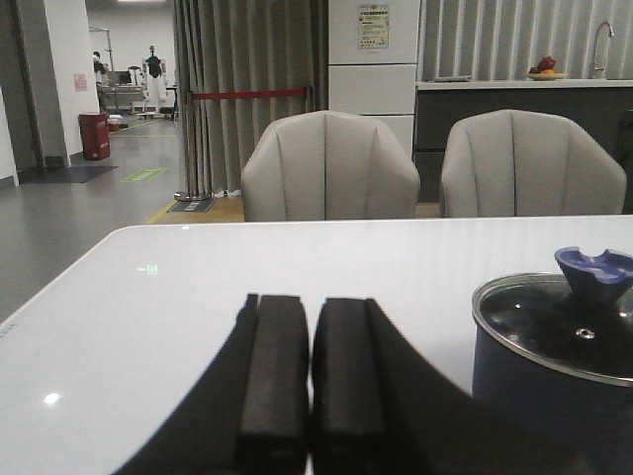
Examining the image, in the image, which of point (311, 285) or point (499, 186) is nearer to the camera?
point (311, 285)

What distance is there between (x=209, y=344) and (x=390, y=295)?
236 mm

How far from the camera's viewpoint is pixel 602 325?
0.339m

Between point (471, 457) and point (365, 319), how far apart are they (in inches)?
1.80

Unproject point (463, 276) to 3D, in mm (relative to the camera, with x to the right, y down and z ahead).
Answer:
(202, 82, 677)

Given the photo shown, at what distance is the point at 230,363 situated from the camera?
89 millimetres

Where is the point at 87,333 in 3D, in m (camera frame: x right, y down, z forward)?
(-0.254, 0.128, 0.544)

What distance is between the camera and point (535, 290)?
412 millimetres

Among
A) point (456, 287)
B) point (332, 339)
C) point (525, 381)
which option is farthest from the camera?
point (456, 287)

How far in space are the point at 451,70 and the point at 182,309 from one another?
2727 mm

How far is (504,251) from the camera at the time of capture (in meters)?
0.767

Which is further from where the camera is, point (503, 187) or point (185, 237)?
point (503, 187)

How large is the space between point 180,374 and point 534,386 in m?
0.311

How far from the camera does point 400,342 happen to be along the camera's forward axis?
3.77 inches

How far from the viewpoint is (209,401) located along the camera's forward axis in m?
0.078

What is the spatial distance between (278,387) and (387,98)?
2.589 meters

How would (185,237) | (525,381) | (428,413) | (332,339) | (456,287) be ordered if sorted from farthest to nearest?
1. (185,237)
2. (456,287)
3. (525,381)
4. (332,339)
5. (428,413)

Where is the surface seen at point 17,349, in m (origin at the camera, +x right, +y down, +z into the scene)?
(-0.312, 0.138, 0.513)

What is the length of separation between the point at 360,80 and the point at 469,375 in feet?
7.411

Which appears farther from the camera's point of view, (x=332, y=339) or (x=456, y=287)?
(x=456, y=287)

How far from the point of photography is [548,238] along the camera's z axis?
0.823 meters

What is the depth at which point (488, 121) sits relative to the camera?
50.15 inches

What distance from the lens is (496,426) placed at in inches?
2.82
